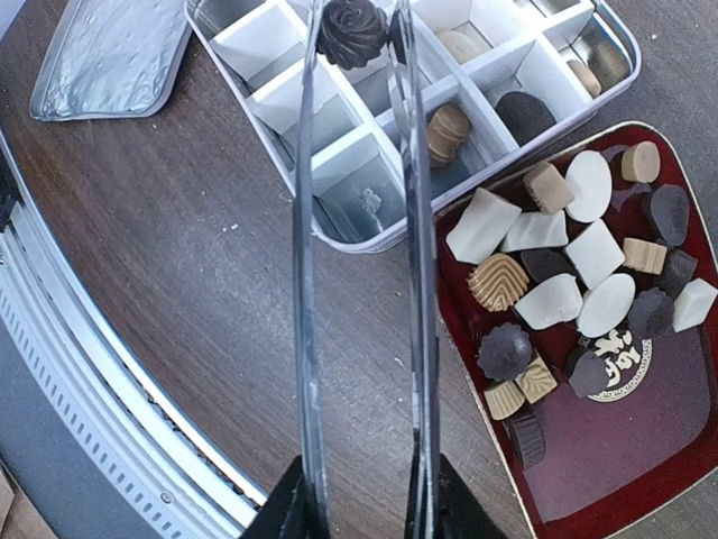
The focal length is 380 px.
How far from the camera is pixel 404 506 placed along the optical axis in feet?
0.71

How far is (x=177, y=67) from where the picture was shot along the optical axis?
21.5cm

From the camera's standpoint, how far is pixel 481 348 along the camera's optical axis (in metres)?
0.18

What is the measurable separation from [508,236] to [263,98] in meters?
0.14

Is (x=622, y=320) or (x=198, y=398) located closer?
(x=622, y=320)

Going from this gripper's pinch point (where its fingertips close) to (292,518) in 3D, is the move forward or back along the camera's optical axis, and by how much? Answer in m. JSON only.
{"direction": "back", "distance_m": 0.029}

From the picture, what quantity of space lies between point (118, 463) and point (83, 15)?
0.41 meters

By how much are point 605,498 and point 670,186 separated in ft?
0.67

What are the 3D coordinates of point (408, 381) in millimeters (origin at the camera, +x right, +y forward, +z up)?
(25, 208, -65)

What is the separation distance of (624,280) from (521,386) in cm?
7.9

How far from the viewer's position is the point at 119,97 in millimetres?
227

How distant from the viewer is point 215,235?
223 mm

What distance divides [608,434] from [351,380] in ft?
0.55

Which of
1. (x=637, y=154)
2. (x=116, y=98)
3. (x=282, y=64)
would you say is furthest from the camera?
(x=116, y=98)

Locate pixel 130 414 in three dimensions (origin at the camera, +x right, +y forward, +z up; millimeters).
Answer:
(-183, 244, -116)

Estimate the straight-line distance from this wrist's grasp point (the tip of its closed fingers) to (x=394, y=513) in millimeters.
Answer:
161

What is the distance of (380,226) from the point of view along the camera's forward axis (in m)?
0.20

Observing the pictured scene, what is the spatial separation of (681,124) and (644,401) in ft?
0.59

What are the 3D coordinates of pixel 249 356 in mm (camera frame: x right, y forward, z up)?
(-70, 222, -55)

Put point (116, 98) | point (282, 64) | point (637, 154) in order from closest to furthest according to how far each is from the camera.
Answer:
1. point (637, 154)
2. point (282, 64)
3. point (116, 98)

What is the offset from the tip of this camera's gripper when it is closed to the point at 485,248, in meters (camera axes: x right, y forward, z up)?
(0.057, 0.088, 0.063)

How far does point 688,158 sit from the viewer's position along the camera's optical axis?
0.18 m

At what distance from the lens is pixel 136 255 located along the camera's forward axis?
0.23m

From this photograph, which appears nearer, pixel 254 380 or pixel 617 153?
pixel 617 153

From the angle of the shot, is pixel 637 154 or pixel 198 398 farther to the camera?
pixel 198 398

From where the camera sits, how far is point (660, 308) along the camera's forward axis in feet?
0.53

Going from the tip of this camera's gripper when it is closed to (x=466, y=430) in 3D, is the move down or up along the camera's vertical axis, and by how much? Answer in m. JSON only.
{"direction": "down", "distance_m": 0.041}
